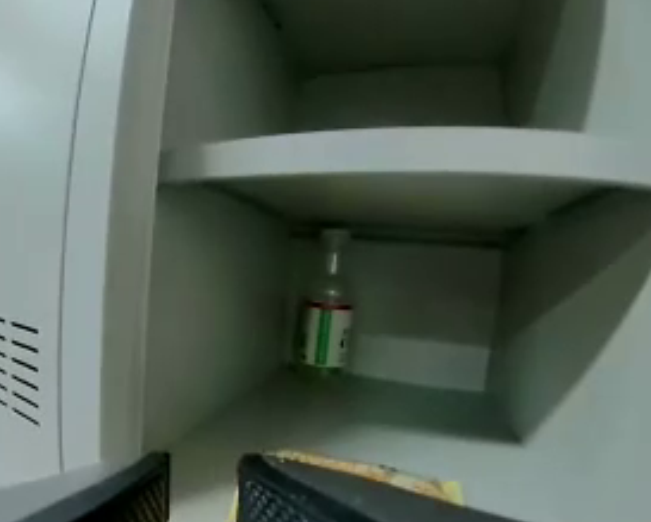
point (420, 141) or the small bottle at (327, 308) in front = point (420, 141)
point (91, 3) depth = 14.7 cm
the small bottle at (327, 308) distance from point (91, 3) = 40.4 cm
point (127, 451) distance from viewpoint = 14.9 cm
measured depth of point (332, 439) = 30.4 cm
